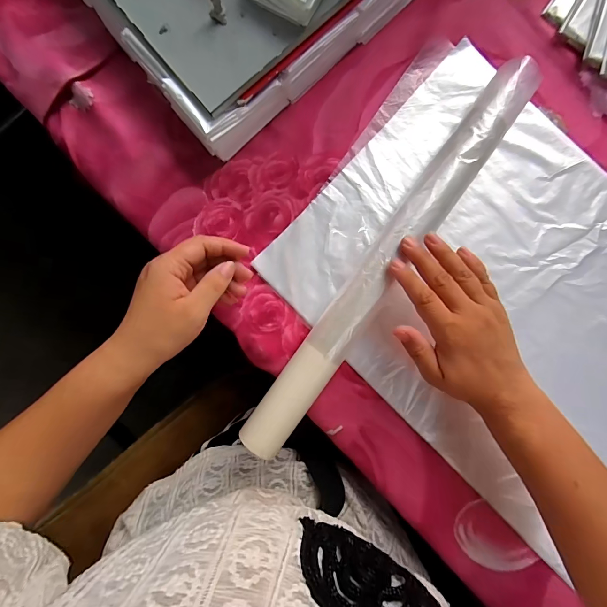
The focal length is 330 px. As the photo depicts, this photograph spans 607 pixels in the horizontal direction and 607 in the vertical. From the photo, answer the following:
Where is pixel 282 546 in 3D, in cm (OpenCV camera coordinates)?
(-1.3, 14.7, 20.4)

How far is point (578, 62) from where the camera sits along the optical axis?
0.313m

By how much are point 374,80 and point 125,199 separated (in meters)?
0.277

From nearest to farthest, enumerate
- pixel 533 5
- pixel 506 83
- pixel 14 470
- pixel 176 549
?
pixel 176 549
pixel 14 470
pixel 506 83
pixel 533 5

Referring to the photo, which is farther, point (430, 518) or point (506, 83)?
point (430, 518)

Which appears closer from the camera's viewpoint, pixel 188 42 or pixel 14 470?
pixel 14 470

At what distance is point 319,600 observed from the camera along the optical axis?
0.192 metres

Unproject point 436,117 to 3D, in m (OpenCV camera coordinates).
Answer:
(0.130, -0.182, 0.319)

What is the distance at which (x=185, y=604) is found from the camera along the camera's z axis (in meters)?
0.164

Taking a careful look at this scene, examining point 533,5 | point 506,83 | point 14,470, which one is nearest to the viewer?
point 14,470

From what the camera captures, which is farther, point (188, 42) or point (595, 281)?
point (595, 281)

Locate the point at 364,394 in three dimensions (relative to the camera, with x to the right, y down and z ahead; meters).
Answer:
(0.059, 0.088, 0.325)

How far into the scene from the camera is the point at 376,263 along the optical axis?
0.950ft

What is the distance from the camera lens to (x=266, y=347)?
333mm

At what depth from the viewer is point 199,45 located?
28.7 centimetres

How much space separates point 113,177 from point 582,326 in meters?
0.486

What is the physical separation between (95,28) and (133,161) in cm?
13.5

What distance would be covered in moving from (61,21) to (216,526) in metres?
0.480

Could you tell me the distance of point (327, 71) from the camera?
1.055 feet

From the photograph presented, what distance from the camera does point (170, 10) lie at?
28.8 cm

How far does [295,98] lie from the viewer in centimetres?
32.4

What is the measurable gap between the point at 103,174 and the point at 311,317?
0.259 meters

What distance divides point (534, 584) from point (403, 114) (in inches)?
18.30
